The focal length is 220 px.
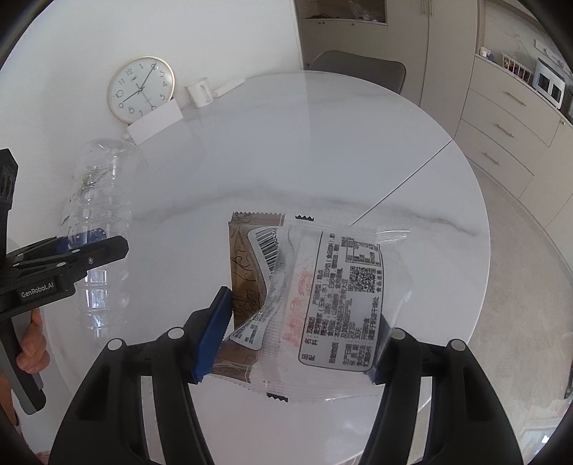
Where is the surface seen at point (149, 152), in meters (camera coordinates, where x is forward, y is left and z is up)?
(0.534, 0.411, 0.249)

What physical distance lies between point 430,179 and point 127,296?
1.870 ft

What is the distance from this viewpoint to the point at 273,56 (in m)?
0.746

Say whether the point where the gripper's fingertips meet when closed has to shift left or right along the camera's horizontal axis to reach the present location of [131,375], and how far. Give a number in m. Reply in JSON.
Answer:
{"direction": "left", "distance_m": 0.059}

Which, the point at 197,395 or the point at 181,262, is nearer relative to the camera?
the point at 197,395

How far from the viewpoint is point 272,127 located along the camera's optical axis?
18.93 inches

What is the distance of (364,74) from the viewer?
62.4 cm

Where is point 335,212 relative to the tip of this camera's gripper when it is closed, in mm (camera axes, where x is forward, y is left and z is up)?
(192, -71, 71)

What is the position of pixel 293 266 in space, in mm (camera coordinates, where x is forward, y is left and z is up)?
(91, -3, -13)

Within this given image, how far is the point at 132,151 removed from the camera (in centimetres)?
57.3

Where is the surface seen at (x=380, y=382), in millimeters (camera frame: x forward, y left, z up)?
(63, -35, -55)

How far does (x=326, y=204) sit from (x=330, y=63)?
0.791 metres

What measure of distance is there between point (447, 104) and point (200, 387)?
2116 millimetres

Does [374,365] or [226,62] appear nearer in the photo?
[374,365]

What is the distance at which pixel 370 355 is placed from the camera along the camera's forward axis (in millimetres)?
69

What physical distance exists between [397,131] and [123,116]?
85.4 cm

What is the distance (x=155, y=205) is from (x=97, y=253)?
312mm

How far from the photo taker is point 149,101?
21.59 inches

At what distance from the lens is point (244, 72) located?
0.735 metres

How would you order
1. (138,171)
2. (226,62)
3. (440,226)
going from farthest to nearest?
(226,62)
(138,171)
(440,226)

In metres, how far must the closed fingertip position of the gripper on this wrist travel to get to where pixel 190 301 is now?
0.204

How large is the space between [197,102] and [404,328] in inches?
33.22

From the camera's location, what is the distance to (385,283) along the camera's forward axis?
0.079 m

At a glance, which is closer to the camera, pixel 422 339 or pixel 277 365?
pixel 277 365

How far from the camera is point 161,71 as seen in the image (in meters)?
0.499

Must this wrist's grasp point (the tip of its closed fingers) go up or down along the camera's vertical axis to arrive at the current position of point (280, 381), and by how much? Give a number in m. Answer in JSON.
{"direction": "down", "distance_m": 0.022}

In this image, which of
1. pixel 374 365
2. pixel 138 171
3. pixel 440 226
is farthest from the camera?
pixel 138 171
